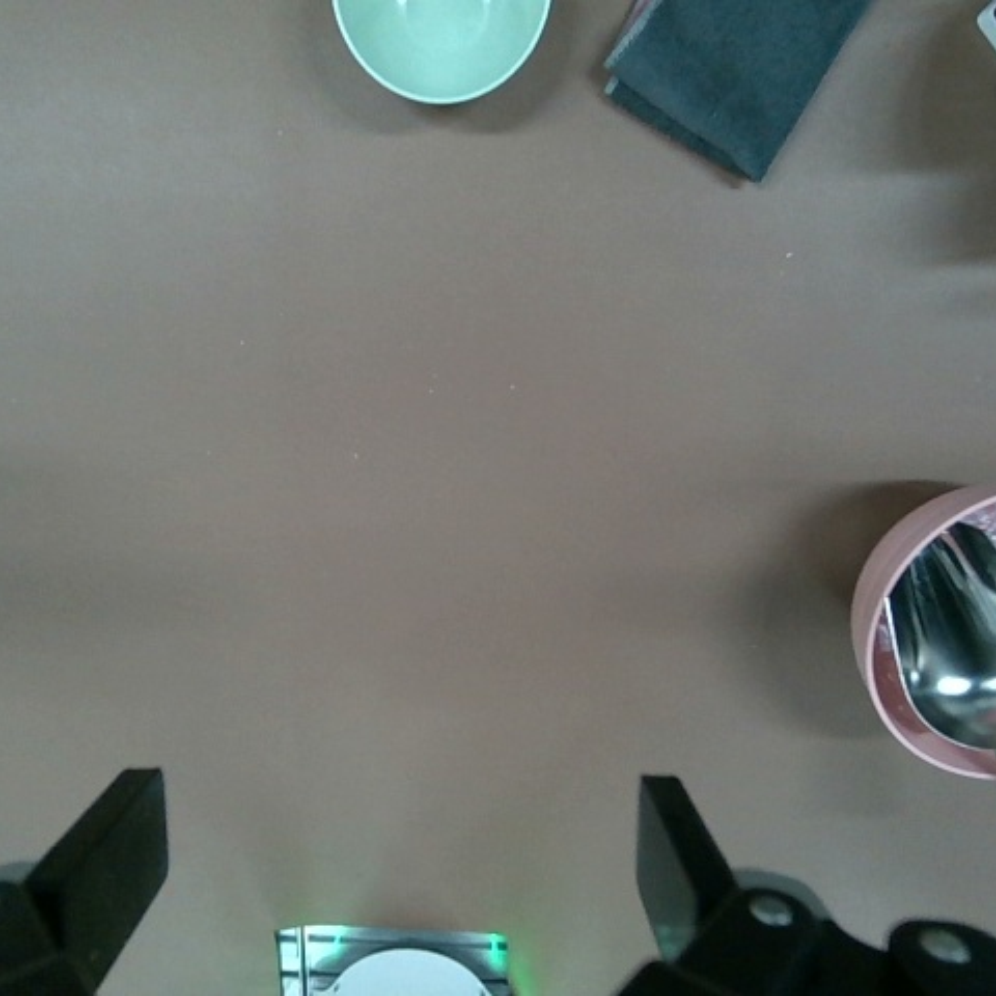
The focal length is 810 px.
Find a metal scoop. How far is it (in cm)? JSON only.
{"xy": [984, 658], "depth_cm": 50.6}
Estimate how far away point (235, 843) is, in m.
0.651
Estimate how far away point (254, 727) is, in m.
0.621
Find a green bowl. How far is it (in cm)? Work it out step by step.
Position in the image: (430, 50)
Edge pixels: (351, 51), (532, 51)
Apparent size = 532 - 351 = 181 px
Real size ≈ 10.1 cm
Distance from the camera = focal length × real size / apparent size = 810 × 10.1 / 181 = 45.2 cm
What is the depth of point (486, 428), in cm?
55.0
